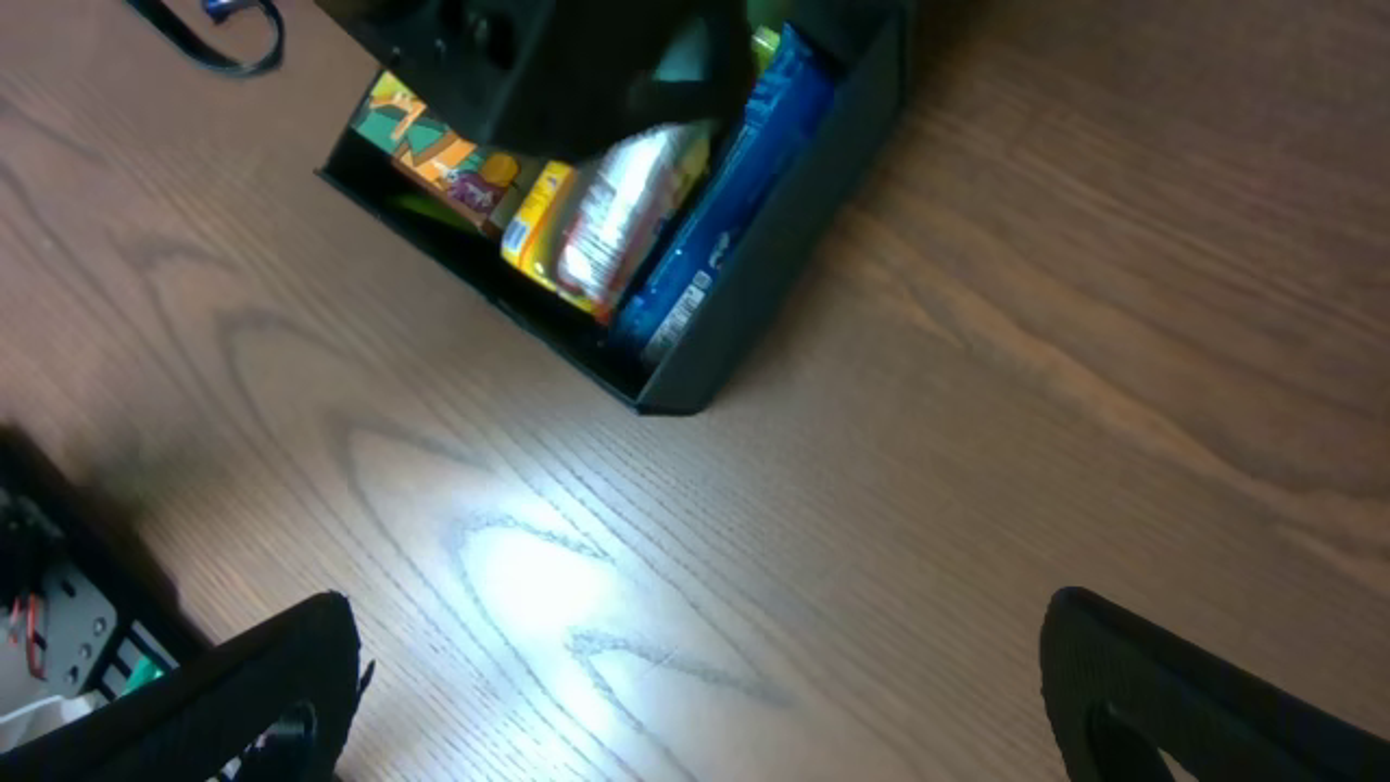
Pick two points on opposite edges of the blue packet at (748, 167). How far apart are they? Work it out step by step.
Physical size ≈ 15.0 cm
Endpoints: (639, 356), (813, 56)
Apparent size = √((813 - 639)² + (356 - 56)²) = 347 px
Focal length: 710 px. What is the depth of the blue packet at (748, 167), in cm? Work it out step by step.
Distance from the camera = focal length · physical size / apparent size = 710 · 15.0 / 347 = 30.7 cm
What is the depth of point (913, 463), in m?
0.319
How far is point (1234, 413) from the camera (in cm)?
28.4
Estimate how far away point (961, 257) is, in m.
0.318
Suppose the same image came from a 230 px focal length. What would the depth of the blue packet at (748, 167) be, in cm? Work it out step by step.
Distance from the camera = focal length · physical size / apparent size = 230 · 15.0 / 347 = 9.9 cm
